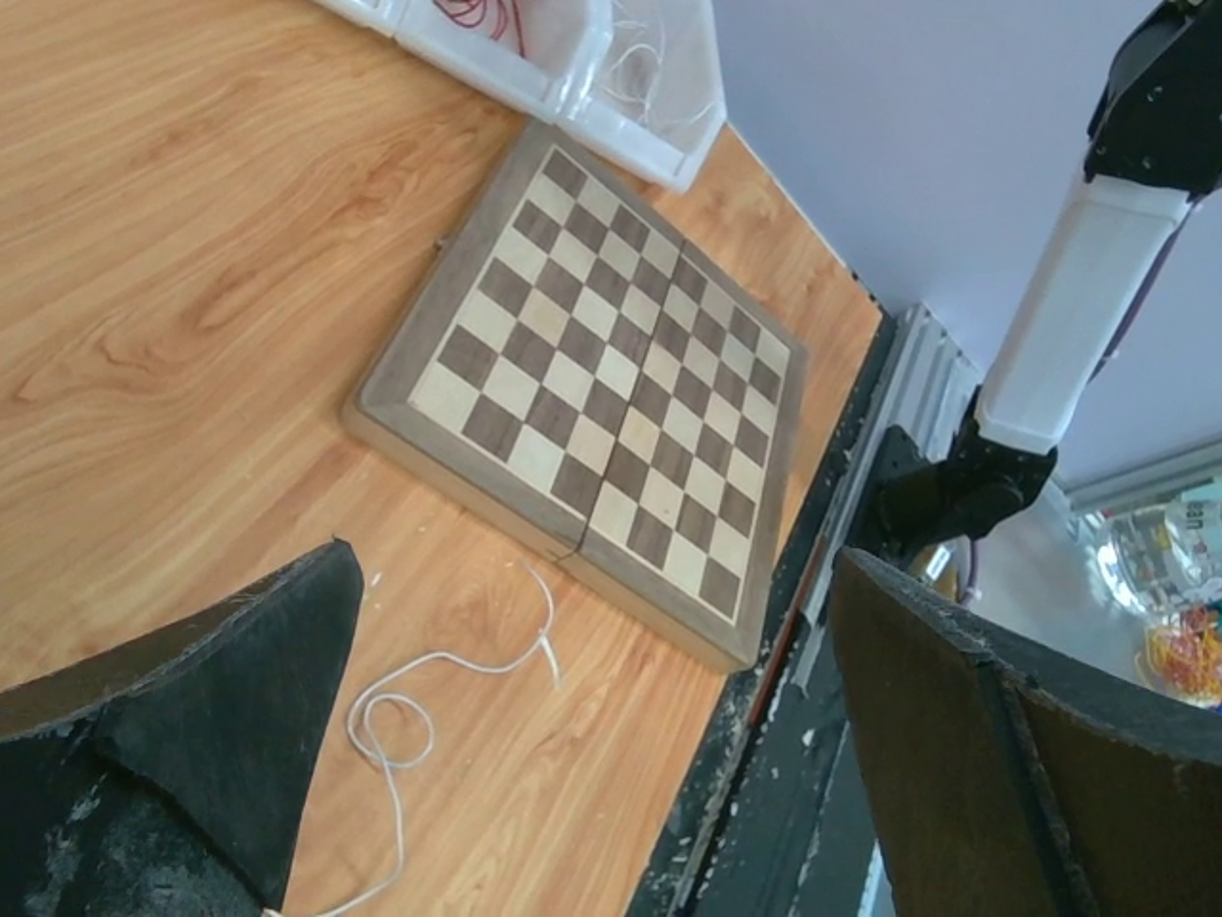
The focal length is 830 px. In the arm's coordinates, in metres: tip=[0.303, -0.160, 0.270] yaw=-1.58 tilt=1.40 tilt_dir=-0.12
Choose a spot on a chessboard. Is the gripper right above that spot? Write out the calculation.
Chessboard: pixel (579, 390)
Where the gripper would land: (241, 747)
Error right in the picture ≈ 0.149 m
Error up in the picture ≈ 0.219 m
Picture right, in the arm's axes = (cos(yaw), sin(yaw)) = (cos(-1.58), sin(-1.58)) = (-0.009, -1.000)
Picture up, in the arm's axes = (-sin(yaw), cos(yaw)) = (1.000, -0.009)
Move = error right × picture right + error up × picture up = 0.149 × (-0.009, -1.000) + 0.219 × (1.000, -0.009) = (0.218, -0.151) m
Target = tip + move = (0.303, -0.160) + (0.218, -0.151) = (0.521, -0.311) m
Distance to move = √(0.218² + (-0.151)²) = 0.265 m
Lined up (within 0.02 m)? 0.265 ≥ 0.02, so no
